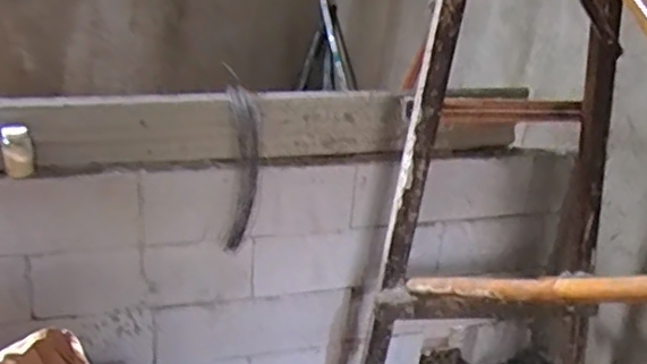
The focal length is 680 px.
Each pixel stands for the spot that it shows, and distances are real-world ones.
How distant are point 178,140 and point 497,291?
2.876 ft

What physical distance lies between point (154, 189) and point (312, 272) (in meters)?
0.506

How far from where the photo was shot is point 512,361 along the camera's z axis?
7.744ft

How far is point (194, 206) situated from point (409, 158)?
55.4 centimetres

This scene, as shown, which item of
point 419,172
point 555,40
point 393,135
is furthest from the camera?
point 555,40

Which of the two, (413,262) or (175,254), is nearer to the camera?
(175,254)

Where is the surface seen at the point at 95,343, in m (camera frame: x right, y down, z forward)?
(-0.598, 0.422, 1.746)

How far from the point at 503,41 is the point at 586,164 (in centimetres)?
86.9

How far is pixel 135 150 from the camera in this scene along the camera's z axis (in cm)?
172.1

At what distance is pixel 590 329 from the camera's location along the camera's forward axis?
6.620ft

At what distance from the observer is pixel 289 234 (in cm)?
187.4

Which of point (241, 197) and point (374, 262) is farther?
point (374, 262)

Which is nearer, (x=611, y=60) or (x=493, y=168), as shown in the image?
(x=611, y=60)

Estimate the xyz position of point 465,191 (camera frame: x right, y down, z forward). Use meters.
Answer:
(0.415, 0.028, 2.025)

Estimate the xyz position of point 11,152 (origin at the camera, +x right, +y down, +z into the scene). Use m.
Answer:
(-0.726, -0.069, 1.565)

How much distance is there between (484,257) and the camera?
2137 mm

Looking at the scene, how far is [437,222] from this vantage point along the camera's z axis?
2.017m

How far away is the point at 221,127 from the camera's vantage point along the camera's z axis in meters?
1.756

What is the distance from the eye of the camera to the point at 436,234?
202.6 cm

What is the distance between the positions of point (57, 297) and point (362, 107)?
931mm

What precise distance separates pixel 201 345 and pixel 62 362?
660 mm

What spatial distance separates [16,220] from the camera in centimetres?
158.5

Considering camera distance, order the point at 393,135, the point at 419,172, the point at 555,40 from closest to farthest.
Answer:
the point at 419,172 < the point at 393,135 < the point at 555,40
